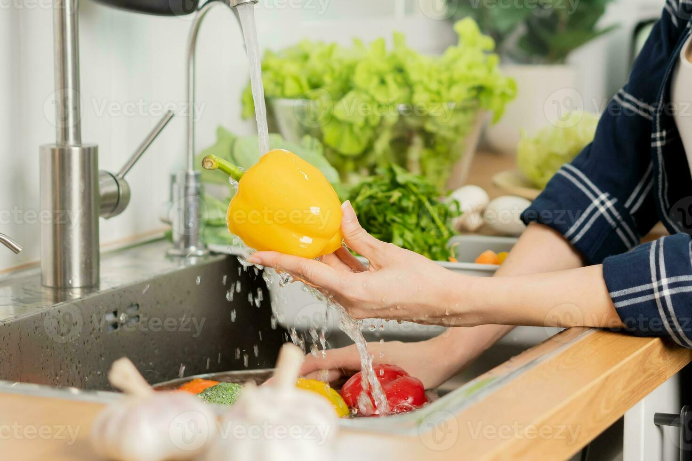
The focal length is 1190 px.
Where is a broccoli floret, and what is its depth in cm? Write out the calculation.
Location: (221, 393)
Opposite edges: (197, 396), (242, 387)
Apparent span = sqrt((242 - 197)^2 + (396 - 387)^2) = 46 px
Real span: about 3.8 cm
Depth = focal length * real span / apparent span = 1190 * 3.8 / 46 = 98.3 cm
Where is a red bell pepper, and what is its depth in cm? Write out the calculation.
Location: (391, 387)
Opposite edges: (341, 387), (425, 391)
Apparent span = sqrt((425 - 341)^2 + (391 - 387)^2) = 84 px
Real span: about 7.4 cm
Depth = focal length * real span / apparent span = 1190 * 7.4 / 84 = 104.8 cm
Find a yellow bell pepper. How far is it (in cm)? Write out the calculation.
Location: (282, 206)
Opposite edges: (203, 159), (340, 239)
Apparent span = sqrt((340 - 203)^2 + (239 - 159)^2) = 159 px
Real span: about 13.1 cm
Depth = focal length * real span / apparent span = 1190 * 13.1 / 159 = 98.0 cm
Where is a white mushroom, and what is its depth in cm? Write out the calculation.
Location: (470, 207)
Opposite edges: (468, 231), (472, 185)
Apparent span = sqrt((472 - 468)^2 + (231 - 185)^2) = 46 px
Real span: about 6.0 cm
Depth = focal length * real span / apparent span = 1190 * 6.0 / 46 = 155.2 cm
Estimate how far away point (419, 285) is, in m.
0.959
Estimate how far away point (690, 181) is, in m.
1.157
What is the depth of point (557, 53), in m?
2.004
